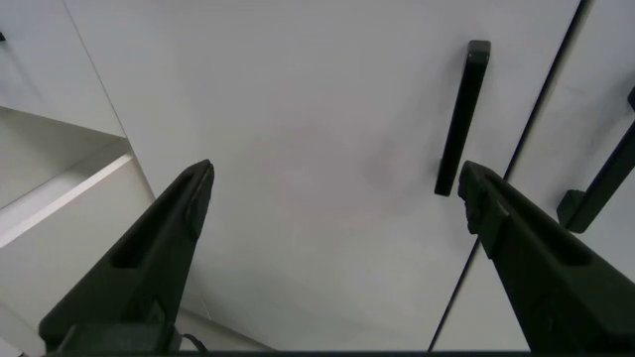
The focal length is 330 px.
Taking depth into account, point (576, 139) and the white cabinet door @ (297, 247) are 27.6 cm apart.
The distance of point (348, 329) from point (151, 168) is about 33.2 cm.
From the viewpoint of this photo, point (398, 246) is 30.7 cm away.
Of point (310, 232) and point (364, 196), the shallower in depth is point (364, 196).
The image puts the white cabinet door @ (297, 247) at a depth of 37.6 cm.
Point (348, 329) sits 43.7 cm from the camera.
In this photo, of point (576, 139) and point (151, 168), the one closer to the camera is point (576, 139).
